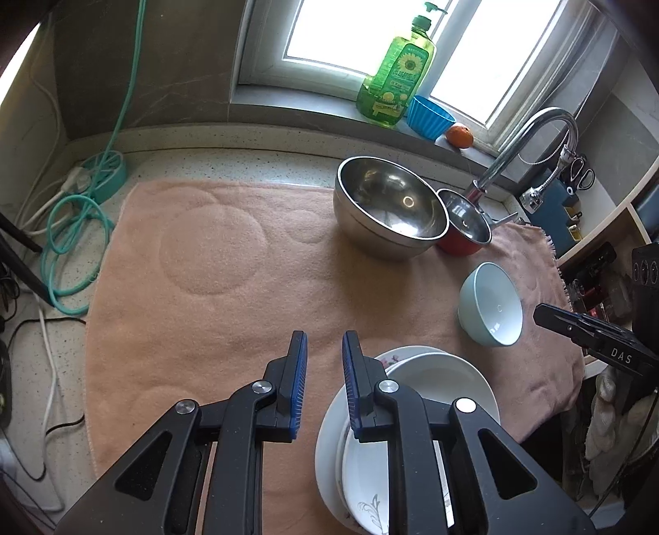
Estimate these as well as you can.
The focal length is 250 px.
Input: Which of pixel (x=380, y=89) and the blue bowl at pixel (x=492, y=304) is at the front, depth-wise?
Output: The blue bowl at pixel (x=492, y=304)
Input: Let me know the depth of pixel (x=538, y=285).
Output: ~41.9 cm
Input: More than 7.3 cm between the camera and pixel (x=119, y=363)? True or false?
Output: True
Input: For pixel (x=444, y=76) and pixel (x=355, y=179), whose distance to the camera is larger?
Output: Pixel (x=444, y=76)
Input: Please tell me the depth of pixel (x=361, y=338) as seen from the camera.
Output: ~24.9 cm
